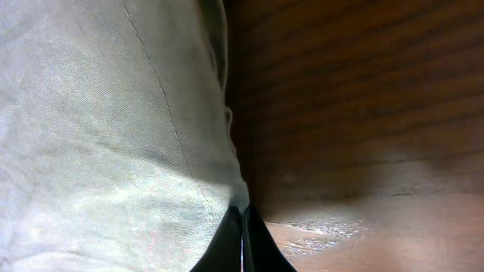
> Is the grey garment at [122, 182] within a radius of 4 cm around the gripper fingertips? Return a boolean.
False
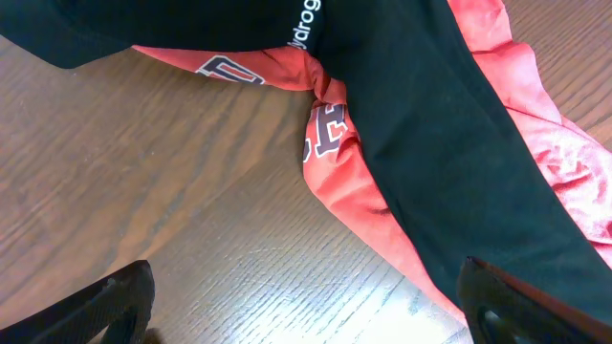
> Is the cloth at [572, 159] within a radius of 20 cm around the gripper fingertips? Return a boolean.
False
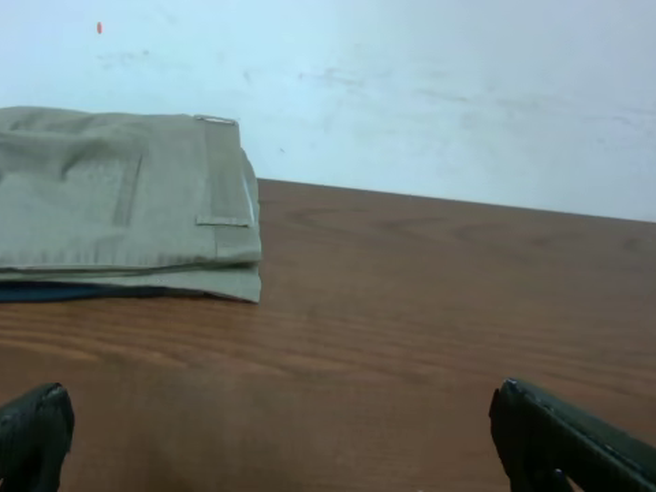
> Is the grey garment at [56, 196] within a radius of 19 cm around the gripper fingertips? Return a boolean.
False
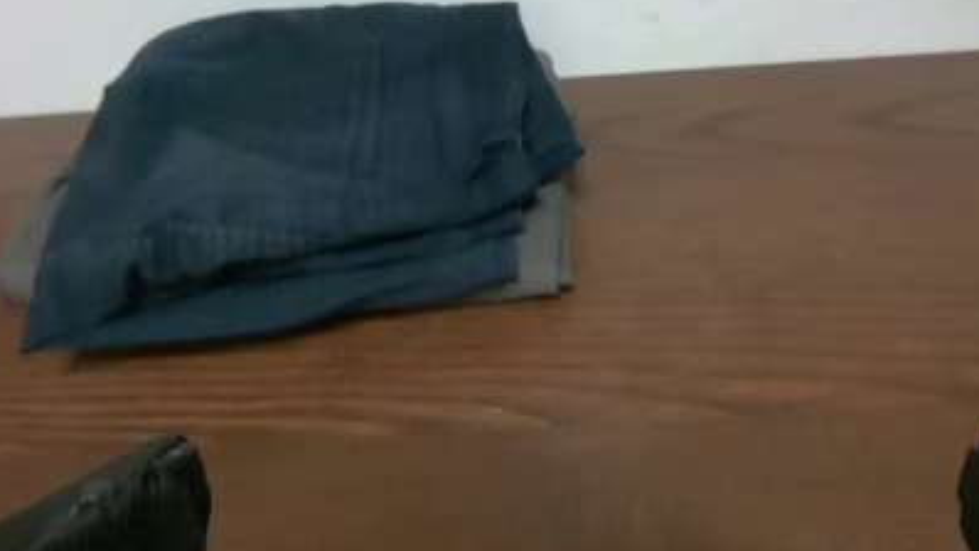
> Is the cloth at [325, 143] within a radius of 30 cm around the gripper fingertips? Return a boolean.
False
